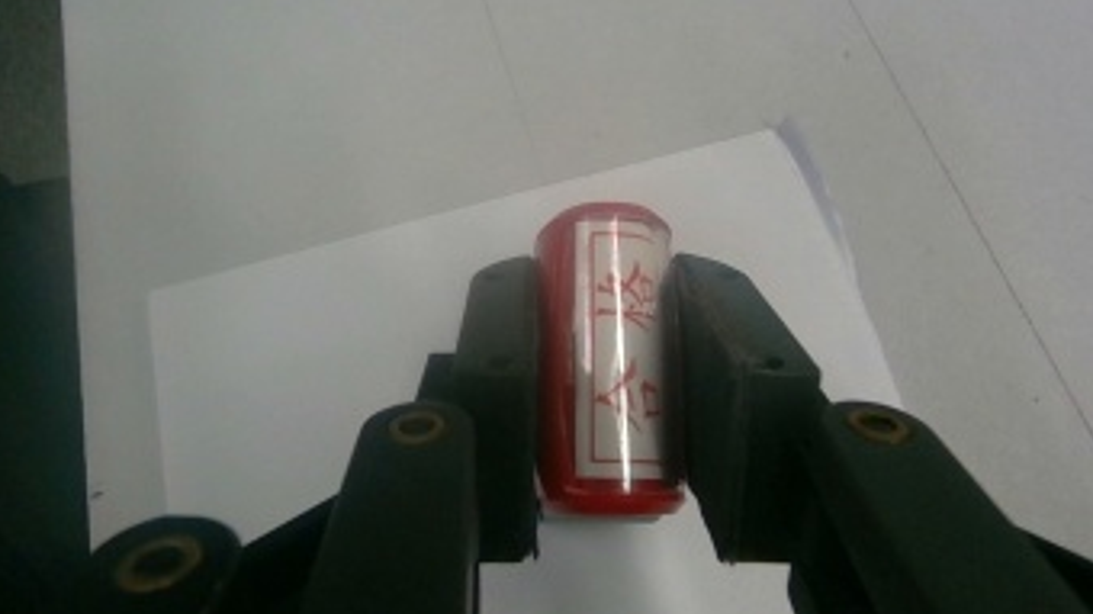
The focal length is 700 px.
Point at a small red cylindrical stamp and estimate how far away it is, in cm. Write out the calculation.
Location: (602, 252)
Endpoints: (608, 203), (612, 512)
Size in pixels = sqrt((612 - 608)**2 + (512 - 203)**2) = 309 px
True size ~ 4.3 cm
Distance from the camera = focal length * true size / size in pixels = 700 * 4.3 / 309 = 9.7 cm
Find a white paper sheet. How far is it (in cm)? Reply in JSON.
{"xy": [294, 339], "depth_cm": 14.8}
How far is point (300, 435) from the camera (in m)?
0.142
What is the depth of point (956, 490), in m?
0.061
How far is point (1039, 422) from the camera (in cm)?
14.3
